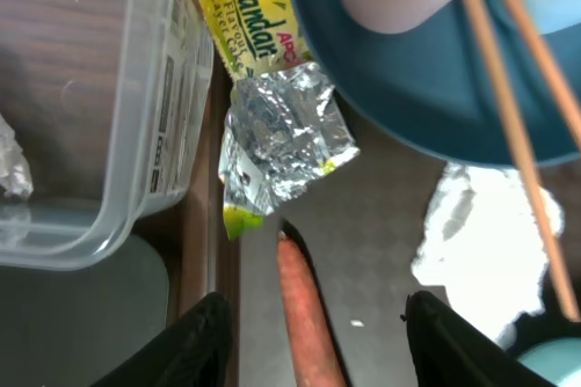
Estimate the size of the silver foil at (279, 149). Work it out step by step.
True size ≈ 6.8 cm
Edges: (251, 78), (298, 195)
Apparent size = √((298 - 251)² + (195 - 78)²) = 126 px
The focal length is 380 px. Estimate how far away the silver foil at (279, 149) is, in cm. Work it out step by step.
Distance from the camera = focal length × true size / apparent size = 380 × 6.8 / 126 = 20.5 cm
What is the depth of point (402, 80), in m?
0.215
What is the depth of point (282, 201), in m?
0.209
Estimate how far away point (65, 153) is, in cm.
21.0
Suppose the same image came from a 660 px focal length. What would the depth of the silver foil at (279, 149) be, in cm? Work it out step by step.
Distance from the camera = focal length × true size / apparent size = 660 × 6.8 / 126 = 35.6 cm
